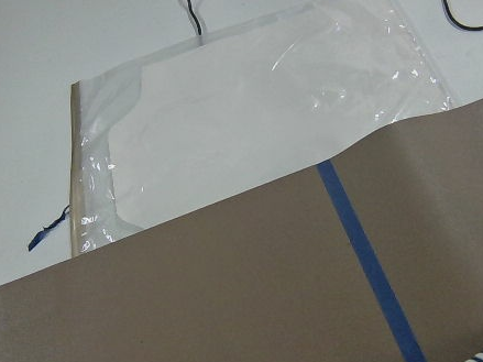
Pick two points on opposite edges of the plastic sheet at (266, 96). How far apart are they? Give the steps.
Actual size ~ 37.7 cm
Opposite edges: (72, 170), (416, 39)
Size in the image = sqrt((416 - 72)**2 + (170 - 39)**2) = 368 px
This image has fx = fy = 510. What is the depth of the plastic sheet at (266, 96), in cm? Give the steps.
Depth = focal length * actual size / size in the image = 510 * 37.7 / 368 = 52.2 cm
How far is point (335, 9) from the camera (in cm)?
56.6
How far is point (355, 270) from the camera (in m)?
0.300
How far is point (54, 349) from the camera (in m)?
0.317
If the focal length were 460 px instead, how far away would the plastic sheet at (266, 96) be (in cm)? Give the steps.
Depth = focal length * actual size / size in the image = 460 * 37.7 / 368 = 47.1 cm
